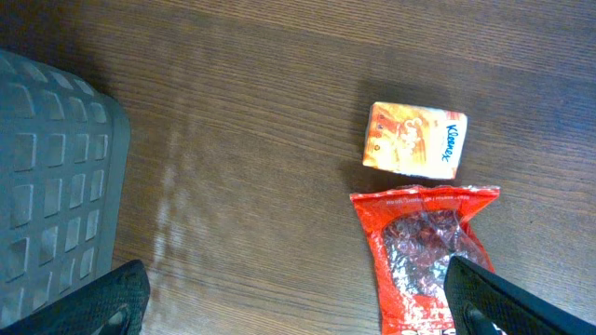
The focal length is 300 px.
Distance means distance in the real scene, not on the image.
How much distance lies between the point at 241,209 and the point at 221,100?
108 millimetres

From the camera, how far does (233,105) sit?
0.289m

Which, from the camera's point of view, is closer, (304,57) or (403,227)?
(403,227)

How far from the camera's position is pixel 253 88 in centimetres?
28.4

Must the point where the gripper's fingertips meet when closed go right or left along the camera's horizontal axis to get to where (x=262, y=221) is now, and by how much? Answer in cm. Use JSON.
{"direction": "left", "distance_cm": 3.5}

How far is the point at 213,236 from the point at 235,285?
5.4 centimetres

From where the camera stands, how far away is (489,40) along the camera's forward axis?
25.1 cm

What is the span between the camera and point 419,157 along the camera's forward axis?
243mm

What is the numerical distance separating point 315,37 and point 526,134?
20.0 cm

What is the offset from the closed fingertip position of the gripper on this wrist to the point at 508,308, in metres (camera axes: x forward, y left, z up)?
(-0.028, -0.048, 0.002)

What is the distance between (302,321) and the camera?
0.987ft

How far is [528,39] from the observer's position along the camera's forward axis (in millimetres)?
247

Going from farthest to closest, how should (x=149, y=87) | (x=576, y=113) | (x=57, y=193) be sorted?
(x=149, y=87) → (x=576, y=113) → (x=57, y=193)

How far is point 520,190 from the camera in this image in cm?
25.9

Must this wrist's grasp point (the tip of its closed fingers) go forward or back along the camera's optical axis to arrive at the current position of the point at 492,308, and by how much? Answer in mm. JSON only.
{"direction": "back", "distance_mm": 22}

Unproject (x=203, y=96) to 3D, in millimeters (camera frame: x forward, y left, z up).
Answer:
(292, 92, 69)

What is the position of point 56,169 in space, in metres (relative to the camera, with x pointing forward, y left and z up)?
(0.212, 0.171, -0.001)

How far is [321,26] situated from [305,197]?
0.157 metres

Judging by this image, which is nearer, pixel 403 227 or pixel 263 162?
pixel 403 227

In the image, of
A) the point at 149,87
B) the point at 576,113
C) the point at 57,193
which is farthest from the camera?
the point at 149,87

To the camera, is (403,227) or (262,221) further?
(262,221)

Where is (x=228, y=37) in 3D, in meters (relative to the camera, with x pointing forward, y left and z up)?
(0.283, 0.066, 0.123)

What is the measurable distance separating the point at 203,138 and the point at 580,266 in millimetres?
358

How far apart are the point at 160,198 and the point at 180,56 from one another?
143mm

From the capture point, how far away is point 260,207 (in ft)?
0.968

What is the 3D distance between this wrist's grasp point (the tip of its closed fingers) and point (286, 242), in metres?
0.204

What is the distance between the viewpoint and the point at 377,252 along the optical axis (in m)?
0.259
